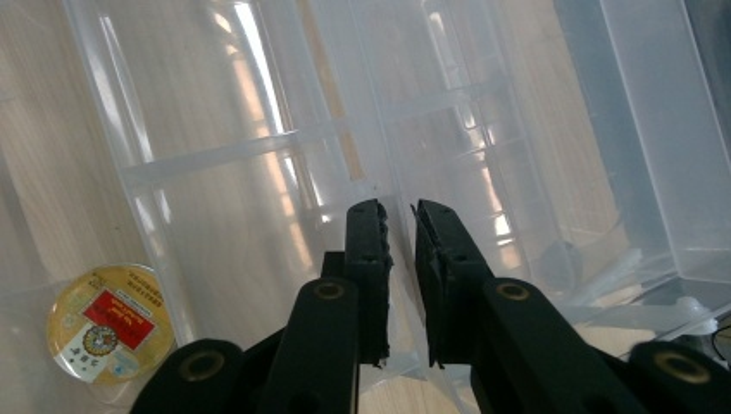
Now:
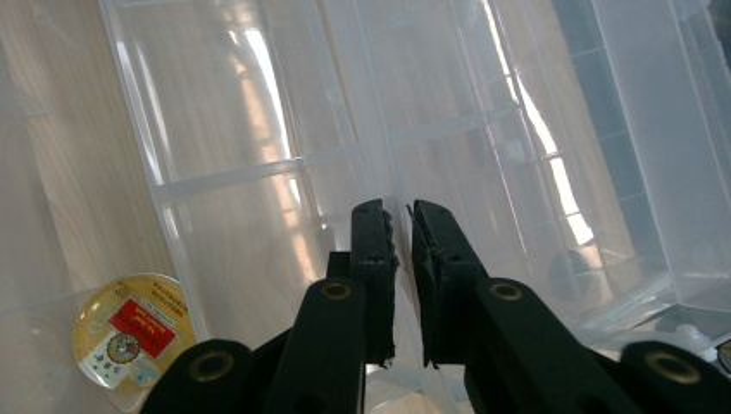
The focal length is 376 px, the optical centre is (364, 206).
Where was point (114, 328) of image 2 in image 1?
[90, 320]
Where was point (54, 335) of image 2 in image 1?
[28, 329]
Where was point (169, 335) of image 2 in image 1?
[148, 326]
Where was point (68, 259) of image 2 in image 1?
[39, 251]
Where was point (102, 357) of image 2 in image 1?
[78, 350]
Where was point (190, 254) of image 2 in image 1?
[167, 243]
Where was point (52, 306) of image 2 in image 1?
[24, 299]
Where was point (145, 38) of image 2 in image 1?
[111, 18]
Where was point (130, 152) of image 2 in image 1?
[100, 139]
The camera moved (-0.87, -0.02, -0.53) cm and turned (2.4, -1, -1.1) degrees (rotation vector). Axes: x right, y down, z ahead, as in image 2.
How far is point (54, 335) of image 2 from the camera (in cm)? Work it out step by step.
In image 1: (28, 329)
Lens distortion: small
Without the rotation = (28, 329) rotated by (-2.4, 1, 1.1) degrees = (33, 338)
Parallax in x = 33 − 54 = -21 px
Pixels from centre = 33 − 364 = -331 px
Depth = (focal length × move right − pixels from centre × move ahead) / parallax = (376 × (-0.87) − (-331) × (-0.53)) / (-21) = (-327.12 − 175.43) / (-21) = -502.55 / (-21) = 23.9 cm
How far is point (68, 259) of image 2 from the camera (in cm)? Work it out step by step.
In image 1: (39, 251)
Lens distortion: small
Without the rotation = (39, 251) rotated by (-2.4, 1, 1.1) degrees = (48, 260)
Parallax in x = 48 − 68 = -20 px
Pixels from centre = 48 − 364 = -316 px
Depth = (focal length × move right − pixels from centre × move ahead) / parallax = (376 × (-0.87) − (-316) × (-0.53)) / (-20) = (-327.12 − 167.48) / (-20) = -494.6 / (-20) = 24.7 cm
